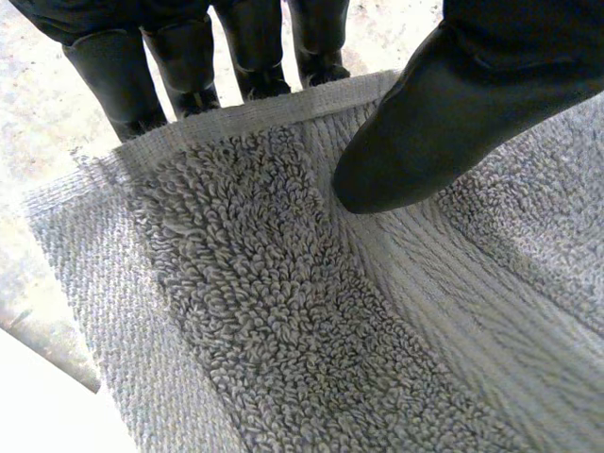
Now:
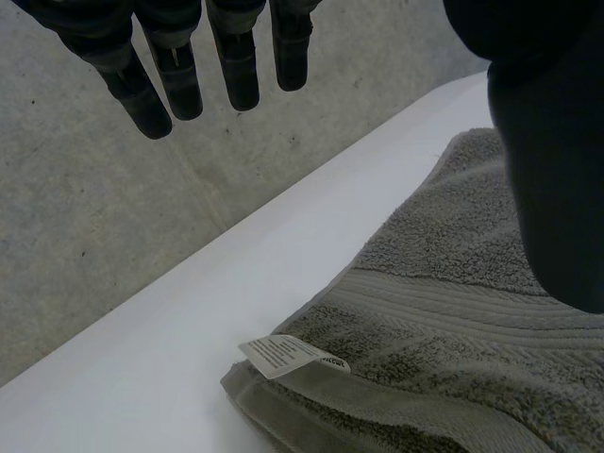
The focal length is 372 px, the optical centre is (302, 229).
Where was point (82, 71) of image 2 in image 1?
out of view
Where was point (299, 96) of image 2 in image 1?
out of view
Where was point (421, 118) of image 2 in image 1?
out of view
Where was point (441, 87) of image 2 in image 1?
out of view
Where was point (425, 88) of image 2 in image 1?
out of view
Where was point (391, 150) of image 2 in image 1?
out of view
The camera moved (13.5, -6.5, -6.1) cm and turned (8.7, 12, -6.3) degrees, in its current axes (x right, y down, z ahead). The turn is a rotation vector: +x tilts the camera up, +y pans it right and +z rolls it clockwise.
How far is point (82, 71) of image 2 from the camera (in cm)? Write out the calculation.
Same point in image 1: out of view, so can't triangulate
Depth by eye ≈ 55.2 cm
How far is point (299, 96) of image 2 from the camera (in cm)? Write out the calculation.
Same point in image 1: out of view, so can't triangulate
Depth by eye ≈ 73.7 cm
